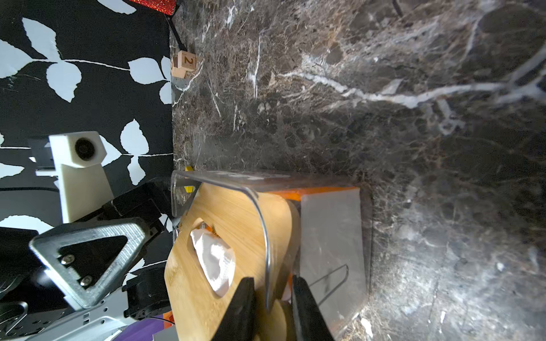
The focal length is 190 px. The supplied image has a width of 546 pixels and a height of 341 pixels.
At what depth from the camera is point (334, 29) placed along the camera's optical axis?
0.544ft

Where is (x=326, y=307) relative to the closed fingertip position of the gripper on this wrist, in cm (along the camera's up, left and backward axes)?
(-3.1, -3.6, -3.1)

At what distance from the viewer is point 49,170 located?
183 mm

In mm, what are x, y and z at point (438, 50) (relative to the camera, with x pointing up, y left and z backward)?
(70, -102, -115)

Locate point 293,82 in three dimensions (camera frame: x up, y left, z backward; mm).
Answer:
(94, -25, -207)

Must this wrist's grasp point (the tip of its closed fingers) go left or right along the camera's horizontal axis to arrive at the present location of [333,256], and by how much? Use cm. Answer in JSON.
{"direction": "right", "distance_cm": 4.3}

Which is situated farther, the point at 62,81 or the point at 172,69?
the point at 62,81

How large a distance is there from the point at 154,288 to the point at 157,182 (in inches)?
11.52

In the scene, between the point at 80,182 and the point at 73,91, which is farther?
the point at 73,91

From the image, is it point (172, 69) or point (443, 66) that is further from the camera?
point (172, 69)

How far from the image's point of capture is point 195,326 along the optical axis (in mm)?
147

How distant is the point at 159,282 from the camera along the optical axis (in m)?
0.425

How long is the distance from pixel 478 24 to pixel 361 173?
99 millimetres

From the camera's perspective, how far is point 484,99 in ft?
0.337

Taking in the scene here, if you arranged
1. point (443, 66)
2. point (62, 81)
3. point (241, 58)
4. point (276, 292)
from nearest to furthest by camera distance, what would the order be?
point (276, 292)
point (443, 66)
point (241, 58)
point (62, 81)

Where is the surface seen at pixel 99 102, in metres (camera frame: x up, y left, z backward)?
(0.195, 0.491, -0.547)

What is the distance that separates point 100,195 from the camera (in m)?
0.213

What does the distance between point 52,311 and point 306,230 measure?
31.6 cm

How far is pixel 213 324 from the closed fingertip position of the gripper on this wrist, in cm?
6.9

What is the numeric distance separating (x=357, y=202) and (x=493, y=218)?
72 mm

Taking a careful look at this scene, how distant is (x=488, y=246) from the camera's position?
105mm

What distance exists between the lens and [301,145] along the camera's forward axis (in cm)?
20.5

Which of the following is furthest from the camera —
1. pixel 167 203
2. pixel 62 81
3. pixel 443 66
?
pixel 62 81

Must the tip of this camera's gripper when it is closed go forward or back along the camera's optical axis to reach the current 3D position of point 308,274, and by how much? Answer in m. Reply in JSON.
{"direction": "forward", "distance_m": 0.018}

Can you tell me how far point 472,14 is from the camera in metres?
0.104

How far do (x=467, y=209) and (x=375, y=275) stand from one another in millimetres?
77

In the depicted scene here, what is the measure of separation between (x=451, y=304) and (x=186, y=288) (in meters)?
0.196
